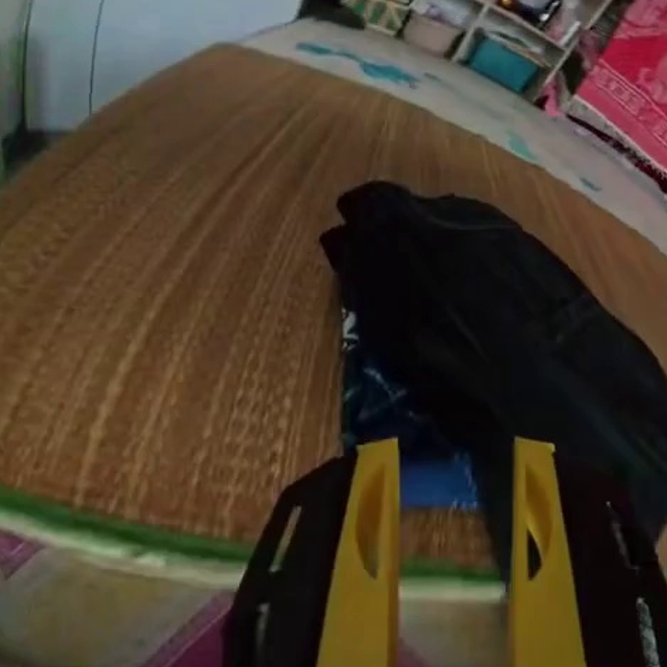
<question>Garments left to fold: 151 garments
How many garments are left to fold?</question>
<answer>151 garments</answer>
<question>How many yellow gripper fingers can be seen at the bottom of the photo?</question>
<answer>There are two yellow gripper fingers.</answer>
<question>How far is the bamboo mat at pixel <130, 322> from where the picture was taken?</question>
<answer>About 0.418 meters.</answer>
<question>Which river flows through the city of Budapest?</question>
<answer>The Danube flows through Budapest.</answer>
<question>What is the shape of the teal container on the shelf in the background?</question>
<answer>Roughly rectangular, like a box</answer>
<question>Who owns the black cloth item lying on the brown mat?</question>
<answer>Can't tell from the photo</answer>
